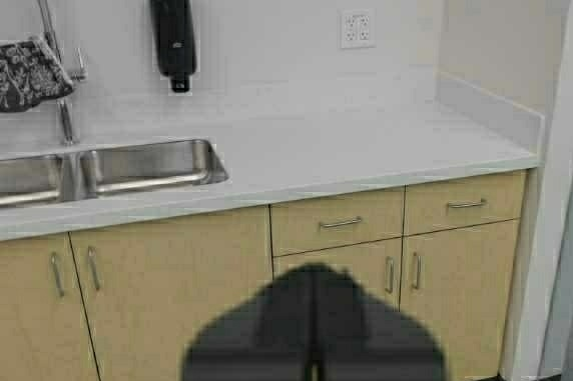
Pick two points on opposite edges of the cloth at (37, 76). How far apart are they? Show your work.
True size ≈ 16.2 cm
Edges: (37, 36), (37, 105)
Size in pixels = 105 - 36 = 69 px
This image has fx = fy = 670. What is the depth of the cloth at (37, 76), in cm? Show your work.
Depth = focal length * true size / size in pixels = 670 * 16.2 / 69 = 157.3 cm
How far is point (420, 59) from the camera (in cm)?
199.0
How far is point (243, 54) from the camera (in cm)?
183.1
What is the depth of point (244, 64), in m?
1.843
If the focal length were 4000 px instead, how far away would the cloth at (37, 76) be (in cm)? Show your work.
Depth = focal length * true size / size in pixels = 4000 * 16.2 / 69 = 939.1 cm
